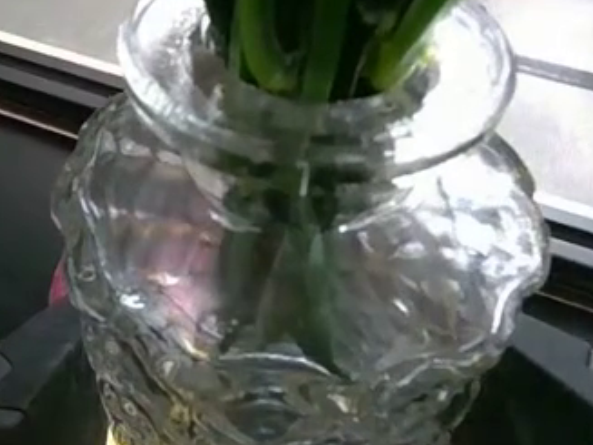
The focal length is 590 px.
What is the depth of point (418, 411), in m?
0.072
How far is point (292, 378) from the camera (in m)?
0.066
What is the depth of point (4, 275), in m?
0.193
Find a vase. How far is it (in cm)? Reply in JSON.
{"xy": [300, 335], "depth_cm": 6.6}
